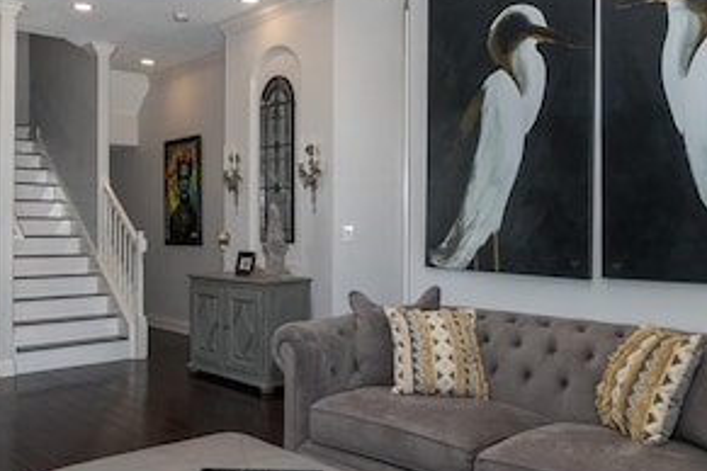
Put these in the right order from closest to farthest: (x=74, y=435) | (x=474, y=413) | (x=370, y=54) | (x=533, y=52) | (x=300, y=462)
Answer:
(x=300, y=462), (x=474, y=413), (x=533, y=52), (x=74, y=435), (x=370, y=54)

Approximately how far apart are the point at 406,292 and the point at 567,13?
6.21 feet

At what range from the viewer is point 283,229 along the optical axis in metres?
6.32

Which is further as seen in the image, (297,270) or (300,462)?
(297,270)

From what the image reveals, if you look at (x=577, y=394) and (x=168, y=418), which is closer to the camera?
(x=577, y=394)

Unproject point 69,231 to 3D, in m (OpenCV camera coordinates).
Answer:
(-3.15, -0.04, 8.14)

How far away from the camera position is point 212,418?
4.92 metres

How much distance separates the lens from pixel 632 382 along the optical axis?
2.80 metres

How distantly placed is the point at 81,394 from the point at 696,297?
436 centimetres

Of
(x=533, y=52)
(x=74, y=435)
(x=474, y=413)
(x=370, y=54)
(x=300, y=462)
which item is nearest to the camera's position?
(x=300, y=462)

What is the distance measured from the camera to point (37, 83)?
942cm

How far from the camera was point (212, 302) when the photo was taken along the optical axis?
6193mm

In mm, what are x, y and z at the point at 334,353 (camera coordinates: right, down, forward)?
(-93, 575, 3577)

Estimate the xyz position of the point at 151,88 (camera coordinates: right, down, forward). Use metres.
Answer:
(-2.54, -1.86, 9.24)

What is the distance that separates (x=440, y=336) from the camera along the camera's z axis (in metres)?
3.53

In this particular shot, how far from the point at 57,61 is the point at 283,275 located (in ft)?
15.5

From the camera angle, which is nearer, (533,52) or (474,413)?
(474,413)

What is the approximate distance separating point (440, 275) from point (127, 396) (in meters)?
2.68

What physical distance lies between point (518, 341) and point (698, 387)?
98 centimetres

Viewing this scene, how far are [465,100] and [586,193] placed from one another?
37.9 inches

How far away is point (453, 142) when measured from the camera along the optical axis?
422 cm

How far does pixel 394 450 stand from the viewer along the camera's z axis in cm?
303

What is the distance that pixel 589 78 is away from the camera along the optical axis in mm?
3562
